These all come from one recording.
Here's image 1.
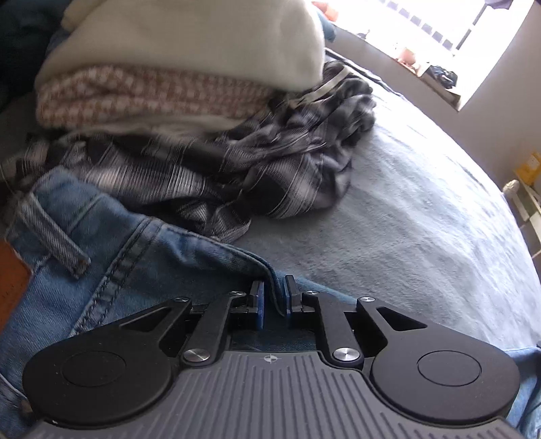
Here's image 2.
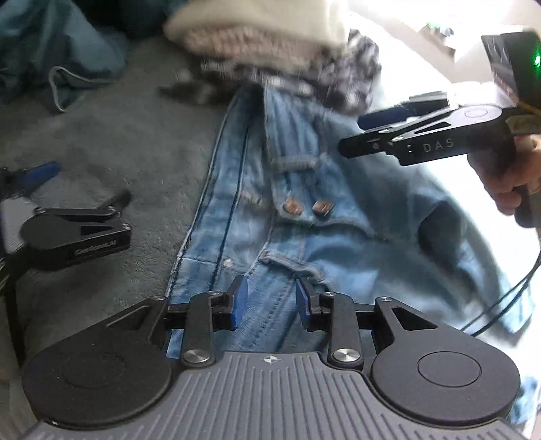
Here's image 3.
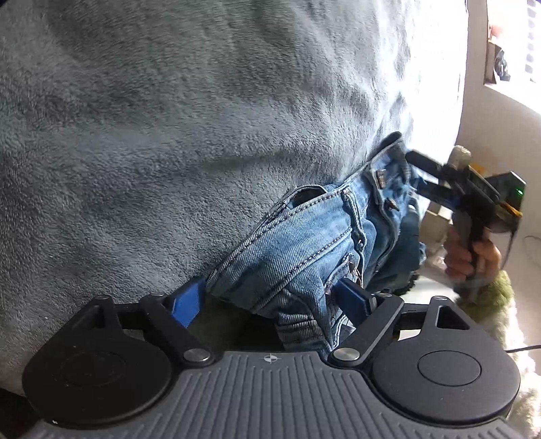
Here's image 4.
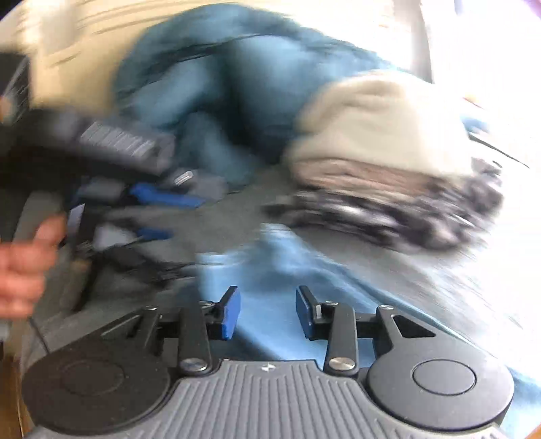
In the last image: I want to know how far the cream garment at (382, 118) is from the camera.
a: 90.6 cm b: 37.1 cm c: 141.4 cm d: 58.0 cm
b

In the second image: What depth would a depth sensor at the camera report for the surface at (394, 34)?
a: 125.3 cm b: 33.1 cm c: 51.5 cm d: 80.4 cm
a

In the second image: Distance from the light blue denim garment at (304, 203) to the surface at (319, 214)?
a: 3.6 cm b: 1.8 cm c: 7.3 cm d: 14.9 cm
b

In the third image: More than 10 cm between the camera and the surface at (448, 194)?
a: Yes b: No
a

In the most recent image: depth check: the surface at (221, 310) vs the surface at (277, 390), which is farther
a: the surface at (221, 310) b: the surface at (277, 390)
a

